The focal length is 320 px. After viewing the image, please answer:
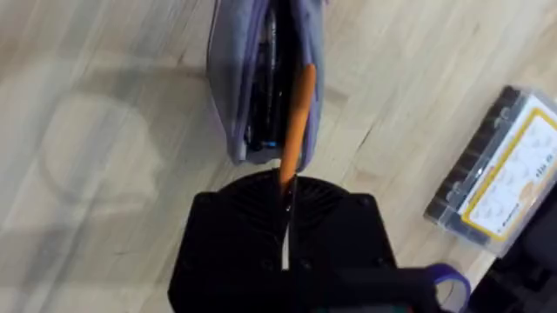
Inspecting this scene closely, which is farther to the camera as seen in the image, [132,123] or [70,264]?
[70,264]

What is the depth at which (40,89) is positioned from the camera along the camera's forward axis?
0.873 ft

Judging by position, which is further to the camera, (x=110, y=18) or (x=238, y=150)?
(x=110, y=18)

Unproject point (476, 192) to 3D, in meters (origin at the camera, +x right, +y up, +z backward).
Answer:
(0.235, -0.050, -0.386)

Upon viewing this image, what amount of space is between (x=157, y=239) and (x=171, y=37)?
20.2 centimetres

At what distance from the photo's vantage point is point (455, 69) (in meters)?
0.370

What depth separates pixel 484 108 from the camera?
0.399 m

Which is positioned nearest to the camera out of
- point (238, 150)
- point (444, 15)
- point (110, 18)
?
point (238, 150)

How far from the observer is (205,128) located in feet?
1.022

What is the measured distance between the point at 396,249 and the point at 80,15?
0.435 metres

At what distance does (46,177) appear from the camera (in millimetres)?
287

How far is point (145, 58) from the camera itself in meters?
0.280

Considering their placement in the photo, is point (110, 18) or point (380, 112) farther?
point (380, 112)

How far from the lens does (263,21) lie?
219 millimetres

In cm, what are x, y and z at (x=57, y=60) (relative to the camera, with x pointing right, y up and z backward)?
(-18.6, 7.6, -26.3)

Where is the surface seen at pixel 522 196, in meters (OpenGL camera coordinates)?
(0.310, -0.057, -0.410)

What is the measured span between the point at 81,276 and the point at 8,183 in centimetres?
11.4

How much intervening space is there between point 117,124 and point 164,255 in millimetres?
146

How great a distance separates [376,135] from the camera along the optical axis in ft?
1.204

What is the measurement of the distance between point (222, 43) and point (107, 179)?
17.6 centimetres

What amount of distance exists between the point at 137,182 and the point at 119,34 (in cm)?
13.5

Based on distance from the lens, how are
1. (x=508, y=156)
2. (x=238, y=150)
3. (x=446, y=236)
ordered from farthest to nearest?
(x=446, y=236) → (x=508, y=156) → (x=238, y=150)

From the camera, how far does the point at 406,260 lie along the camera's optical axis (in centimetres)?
43.9
